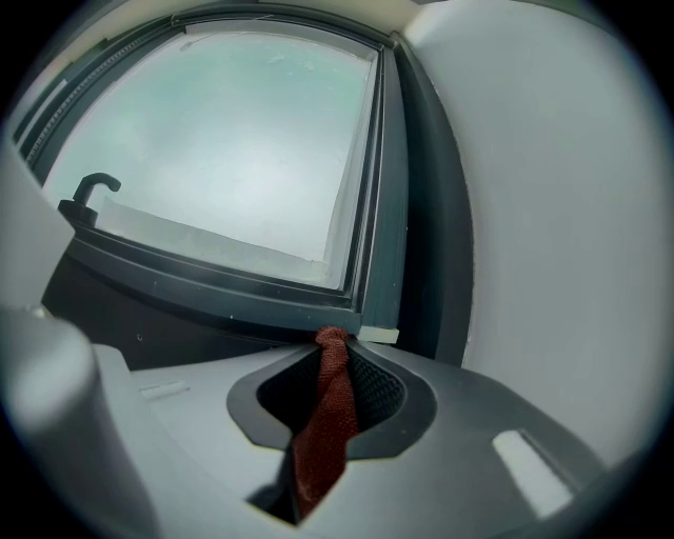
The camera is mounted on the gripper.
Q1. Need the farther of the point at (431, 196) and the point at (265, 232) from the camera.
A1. point at (265, 232)

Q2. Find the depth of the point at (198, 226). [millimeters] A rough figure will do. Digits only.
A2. 143

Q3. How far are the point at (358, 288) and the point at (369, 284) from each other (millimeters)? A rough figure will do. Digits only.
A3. 14

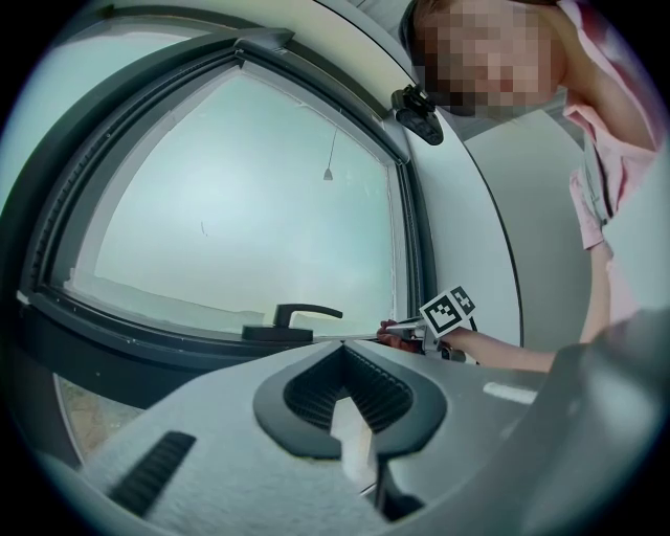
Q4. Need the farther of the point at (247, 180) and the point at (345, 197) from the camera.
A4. point at (345, 197)

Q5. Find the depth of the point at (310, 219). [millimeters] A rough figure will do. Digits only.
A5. 359

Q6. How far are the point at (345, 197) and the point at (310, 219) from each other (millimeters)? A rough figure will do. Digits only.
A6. 162

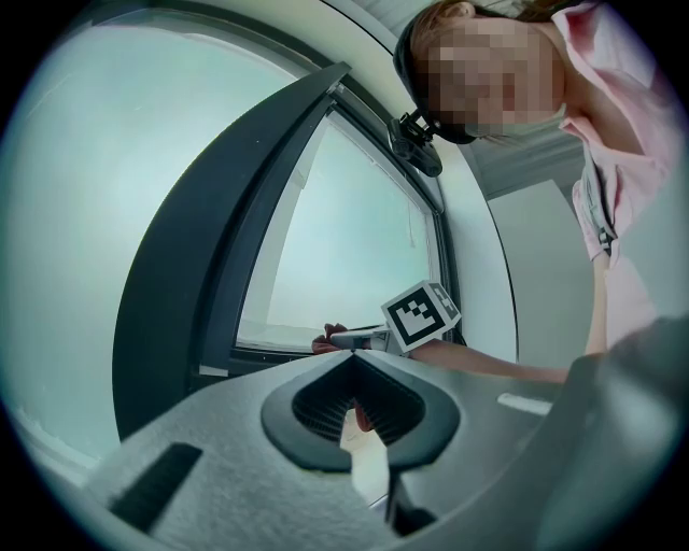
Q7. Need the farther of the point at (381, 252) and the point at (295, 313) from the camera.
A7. point at (381, 252)

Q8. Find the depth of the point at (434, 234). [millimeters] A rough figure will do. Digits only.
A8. 835

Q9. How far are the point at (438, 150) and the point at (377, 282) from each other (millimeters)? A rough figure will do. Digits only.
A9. 1336

